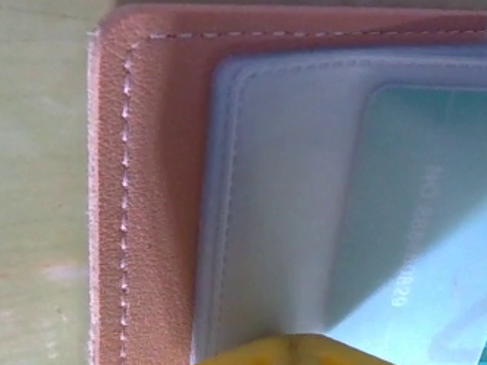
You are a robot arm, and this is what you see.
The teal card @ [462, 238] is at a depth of 0.093 meters.
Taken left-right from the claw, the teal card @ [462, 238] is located 0.027 meters right.
